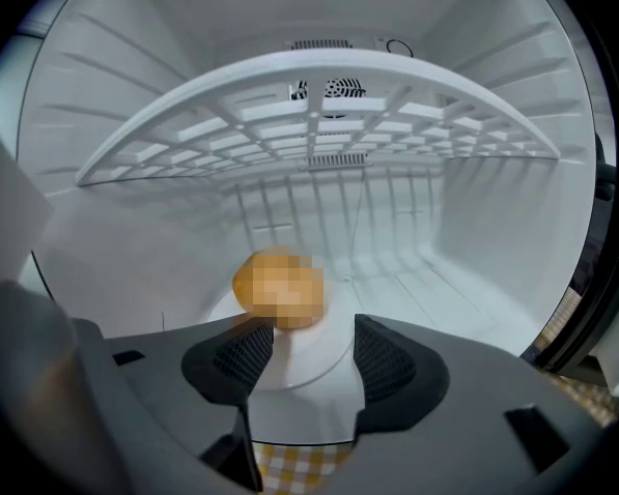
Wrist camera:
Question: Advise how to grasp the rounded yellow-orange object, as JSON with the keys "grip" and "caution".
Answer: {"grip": "close both fingers gently around its sides", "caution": "avoid squeezing hard or letting it roll away"}

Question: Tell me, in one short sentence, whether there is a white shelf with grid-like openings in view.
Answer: Yes, there is a white shelf with grid-like openings.

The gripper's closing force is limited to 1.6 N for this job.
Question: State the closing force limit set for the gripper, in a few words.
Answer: 1.6 N

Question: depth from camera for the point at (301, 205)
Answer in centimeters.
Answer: 21.8 centimetres

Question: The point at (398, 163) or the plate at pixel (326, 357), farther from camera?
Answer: the point at (398, 163)

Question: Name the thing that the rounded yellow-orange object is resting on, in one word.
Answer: Plate

